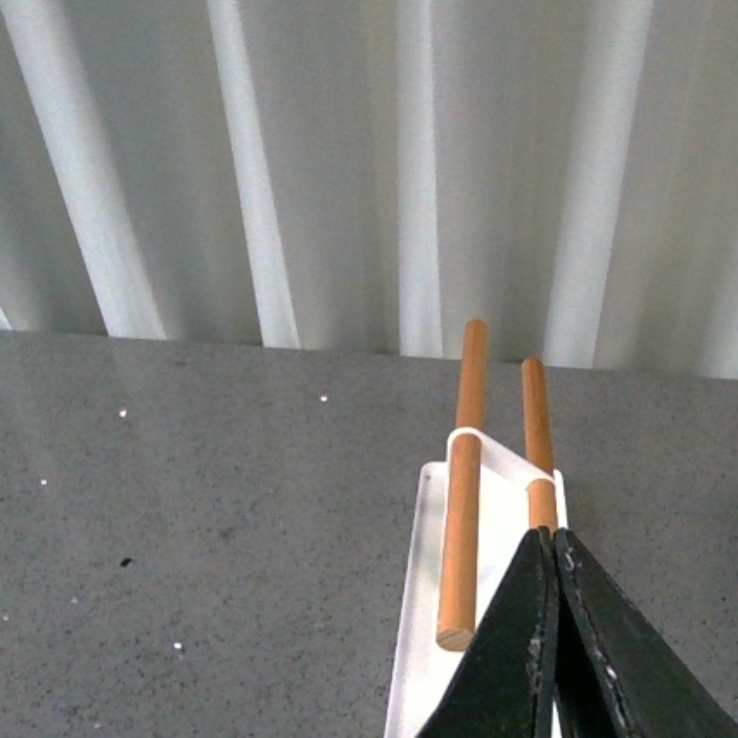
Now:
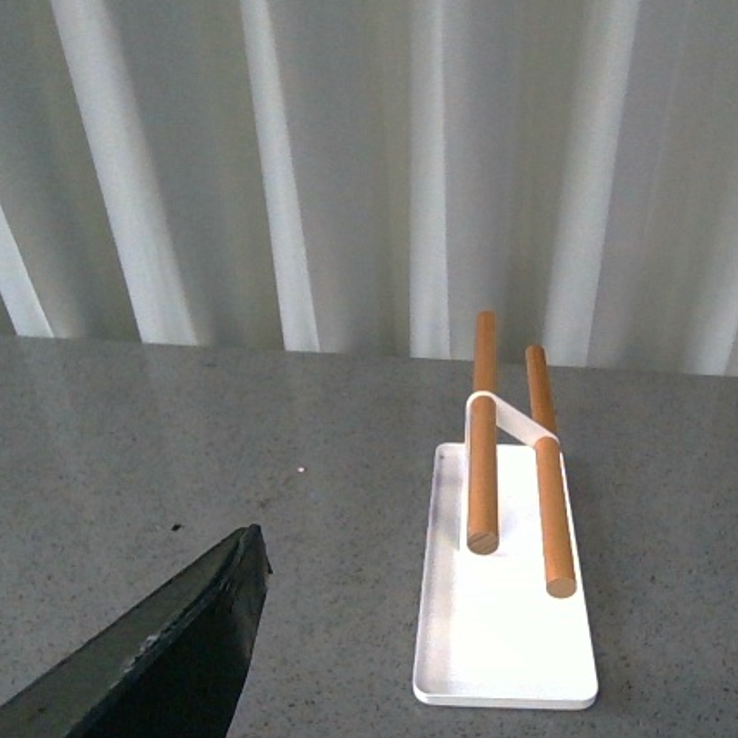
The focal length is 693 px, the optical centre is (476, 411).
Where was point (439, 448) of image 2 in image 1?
[425, 467]
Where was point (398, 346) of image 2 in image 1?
[386, 342]
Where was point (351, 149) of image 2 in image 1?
[331, 126]
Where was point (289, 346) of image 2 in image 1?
[267, 341]
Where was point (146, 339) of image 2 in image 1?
[111, 333]
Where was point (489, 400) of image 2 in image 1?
[474, 438]
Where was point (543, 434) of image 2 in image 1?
[537, 476]
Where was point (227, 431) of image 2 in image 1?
[192, 443]
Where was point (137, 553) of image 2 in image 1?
[78, 594]
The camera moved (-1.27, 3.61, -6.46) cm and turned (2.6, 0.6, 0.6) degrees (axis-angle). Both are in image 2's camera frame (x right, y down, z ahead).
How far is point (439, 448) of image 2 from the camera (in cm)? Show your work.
Same point in image 1: (425, 467)
Lens distortion: small
Without the rotation = (425, 467) rotated by (-2.6, -0.6, -0.6) degrees = (418, 499)
Shift in y = 499 - 448 = 51 px
Pixels from centre = 499 - 411 = 88 px
Depth = (focal length * move down - pixels from centre * move ahead) / shift = (693 * 3.61 - 88 * (-6.46)) / 51 = (2501.73 - (-568.48)) / 51 = 3070.21 / 51 = 60.2 cm
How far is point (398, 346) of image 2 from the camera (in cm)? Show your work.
Same point in image 1: (386, 342)
Lens distortion: small
Without the rotation = (386, 342) rotated by (-2.6, -0.6, -0.6) degrees = (378, 375)
Shift in y = 375 - 346 = 29 px
Pixels from centre = 375 - 411 = -36 px
Depth = (focal length * move down - pixels from centre * move ahead) / shift = (693 * 3.61 - (-36) * (-6.46)) / 29 = (2501.73 - 232.56) / 29 = 2269.17 / 29 = 78.2 cm
